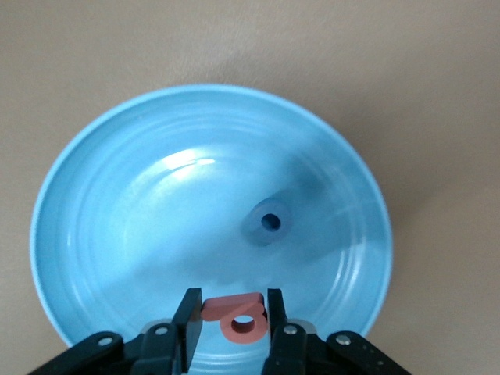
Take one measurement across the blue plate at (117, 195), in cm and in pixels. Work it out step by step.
Real span ~ 18.4 cm
Edge pixels: (32, 218), (386, 208)
Apparent span = sqrt((386 - 32)**2 + (218 - 208)**2) = 354 px
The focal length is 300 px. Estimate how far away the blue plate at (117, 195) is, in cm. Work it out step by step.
Distance = focal length * real span / apparent span = 300 * 18.4 / 354 = 15.6 cm
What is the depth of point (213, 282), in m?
0.188
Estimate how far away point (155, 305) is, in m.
0.190
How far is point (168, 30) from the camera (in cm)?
15.7
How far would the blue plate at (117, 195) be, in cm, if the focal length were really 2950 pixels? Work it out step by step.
Distance = focal length * real span / apparent span = 2950 * 18.4 / 354 = 153.3 cm
